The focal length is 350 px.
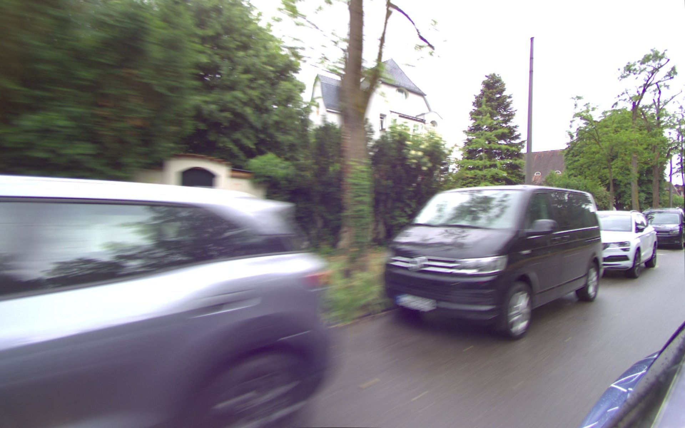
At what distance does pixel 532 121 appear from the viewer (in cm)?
1877

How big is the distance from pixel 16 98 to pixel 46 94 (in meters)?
0.42

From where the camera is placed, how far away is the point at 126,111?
6.36 m

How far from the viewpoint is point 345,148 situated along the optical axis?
653 cm

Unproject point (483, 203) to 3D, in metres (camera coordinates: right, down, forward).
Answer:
(2.57, -0.11, 6.26)

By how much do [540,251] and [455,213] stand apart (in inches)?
73.5

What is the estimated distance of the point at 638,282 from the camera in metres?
7.75

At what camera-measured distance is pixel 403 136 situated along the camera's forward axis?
12406 millimetres

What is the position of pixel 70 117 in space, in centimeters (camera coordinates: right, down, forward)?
(-472, -156, 626)

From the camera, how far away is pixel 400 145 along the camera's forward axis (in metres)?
13.2

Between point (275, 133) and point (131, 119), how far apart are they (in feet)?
27.1

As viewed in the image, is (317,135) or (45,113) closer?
(45,113)

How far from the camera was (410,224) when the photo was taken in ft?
18.7

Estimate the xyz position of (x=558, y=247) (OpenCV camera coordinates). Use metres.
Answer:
(3.11, 0.51, 5.00)

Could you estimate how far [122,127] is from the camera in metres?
6.42

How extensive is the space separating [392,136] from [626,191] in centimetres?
4500

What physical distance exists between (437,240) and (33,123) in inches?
241

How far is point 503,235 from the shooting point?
429cm

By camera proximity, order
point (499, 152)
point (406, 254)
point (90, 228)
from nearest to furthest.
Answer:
1. point (90, 228)
2. point (406, 254)
3. point (499, 152)

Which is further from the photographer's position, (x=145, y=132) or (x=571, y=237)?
(x=145, y=132)

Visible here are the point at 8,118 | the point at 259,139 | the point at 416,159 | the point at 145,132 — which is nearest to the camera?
the point at 8,118

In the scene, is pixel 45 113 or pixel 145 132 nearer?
pixel 45 113

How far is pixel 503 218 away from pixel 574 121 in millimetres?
17976
